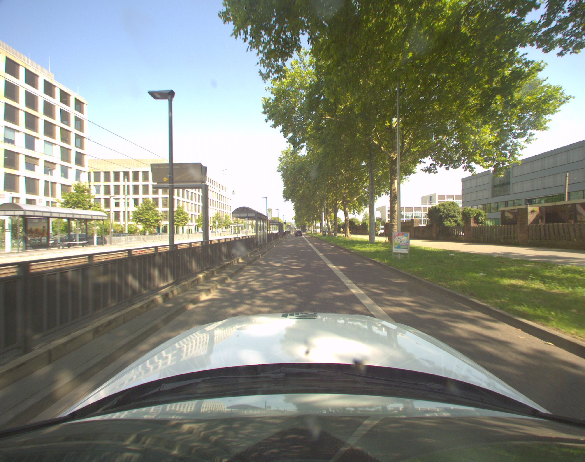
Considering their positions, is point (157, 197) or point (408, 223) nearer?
point (408, 223)

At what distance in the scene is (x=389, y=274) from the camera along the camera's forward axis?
285 inches

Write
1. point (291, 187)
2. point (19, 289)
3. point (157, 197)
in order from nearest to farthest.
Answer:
point (19, 289), point (291, 187), point (157, 197)

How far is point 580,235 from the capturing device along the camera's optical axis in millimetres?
11787

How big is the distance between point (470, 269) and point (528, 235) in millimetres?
12178

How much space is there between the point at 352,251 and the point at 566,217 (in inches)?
521

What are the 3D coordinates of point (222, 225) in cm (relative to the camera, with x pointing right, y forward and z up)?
(-2710, 7984, 148)

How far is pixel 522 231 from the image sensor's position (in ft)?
48.5

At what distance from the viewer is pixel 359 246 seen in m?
17.2

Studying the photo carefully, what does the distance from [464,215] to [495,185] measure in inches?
1974

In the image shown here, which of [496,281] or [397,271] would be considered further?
[397,271]

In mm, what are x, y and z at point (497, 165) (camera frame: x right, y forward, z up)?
(13725, 14945, 4341)

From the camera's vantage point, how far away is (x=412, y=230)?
95.2ft

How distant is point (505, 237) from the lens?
16.0m

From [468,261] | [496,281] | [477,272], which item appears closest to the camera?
[496,281]

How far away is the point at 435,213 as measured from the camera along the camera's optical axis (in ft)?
77.2

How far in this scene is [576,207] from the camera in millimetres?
12872

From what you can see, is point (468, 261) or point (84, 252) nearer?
point (468, 261)

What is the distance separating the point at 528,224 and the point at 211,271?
64.4 feet

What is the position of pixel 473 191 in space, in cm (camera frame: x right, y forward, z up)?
(4970, 6148, 1051)

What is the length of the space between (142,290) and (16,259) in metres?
12.4

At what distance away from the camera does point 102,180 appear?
203 feet

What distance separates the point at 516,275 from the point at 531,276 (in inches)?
21.1
